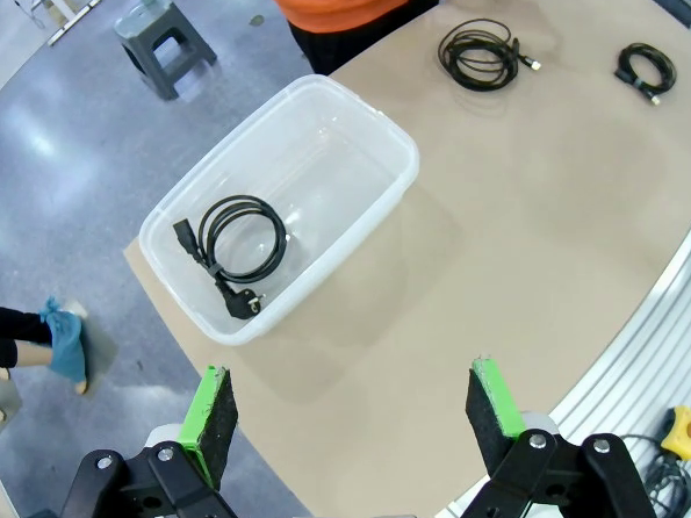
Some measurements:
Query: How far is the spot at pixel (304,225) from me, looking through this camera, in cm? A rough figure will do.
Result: The estimated depth of the spot at pixel (304,225) from the camera is 59 centimeters.
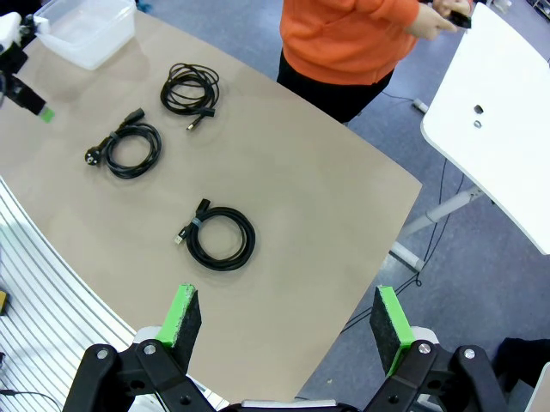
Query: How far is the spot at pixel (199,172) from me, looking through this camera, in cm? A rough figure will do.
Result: The estimated depth of the spot at pixel (199,172) from the camera is 60 centimeters.
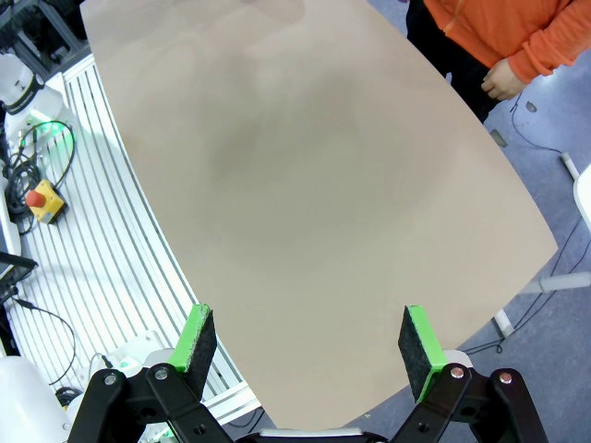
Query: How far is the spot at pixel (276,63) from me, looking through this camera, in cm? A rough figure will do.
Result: The estimated depth of the spot at pixel (276,63) from the camera is 59 centimeters.
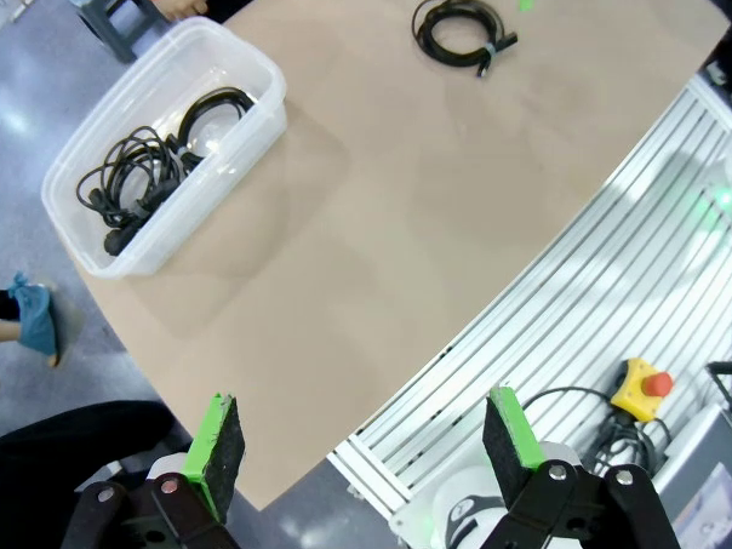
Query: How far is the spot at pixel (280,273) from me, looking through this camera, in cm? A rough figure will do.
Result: The estimated depth of the spot at pixel (280,273) from the camera is 55 centimeters.
